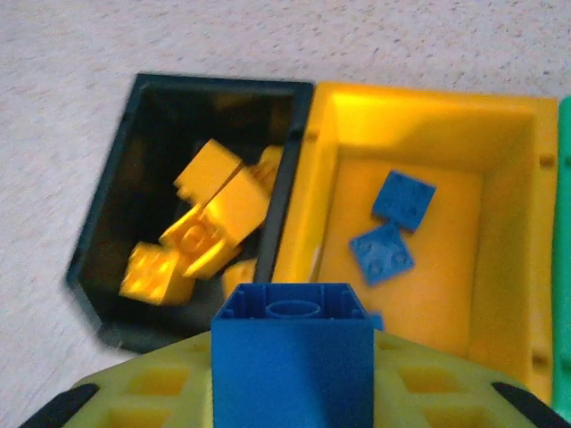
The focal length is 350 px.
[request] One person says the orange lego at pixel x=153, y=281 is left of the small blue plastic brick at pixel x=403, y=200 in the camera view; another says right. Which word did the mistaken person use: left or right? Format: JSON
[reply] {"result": "right"}
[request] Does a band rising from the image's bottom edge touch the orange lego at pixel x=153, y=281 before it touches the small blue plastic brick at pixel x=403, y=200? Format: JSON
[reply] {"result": "yes"}
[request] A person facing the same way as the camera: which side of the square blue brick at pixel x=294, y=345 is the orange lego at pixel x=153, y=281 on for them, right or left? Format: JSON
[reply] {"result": "left"}
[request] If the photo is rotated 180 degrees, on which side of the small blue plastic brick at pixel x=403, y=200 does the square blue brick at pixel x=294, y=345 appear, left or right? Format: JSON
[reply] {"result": "right"}
